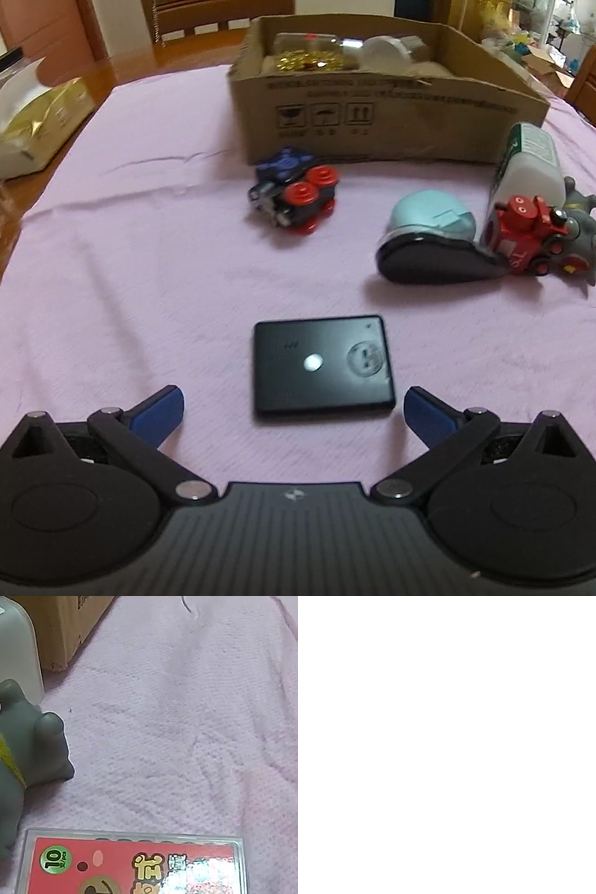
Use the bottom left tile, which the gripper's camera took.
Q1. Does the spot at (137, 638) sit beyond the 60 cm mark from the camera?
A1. No

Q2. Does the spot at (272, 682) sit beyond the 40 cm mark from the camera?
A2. No

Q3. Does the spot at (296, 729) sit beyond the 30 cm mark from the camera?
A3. No

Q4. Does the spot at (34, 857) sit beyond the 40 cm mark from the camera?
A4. No

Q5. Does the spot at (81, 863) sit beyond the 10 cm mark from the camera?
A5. Yes

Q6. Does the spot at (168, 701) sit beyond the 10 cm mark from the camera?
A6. Yes

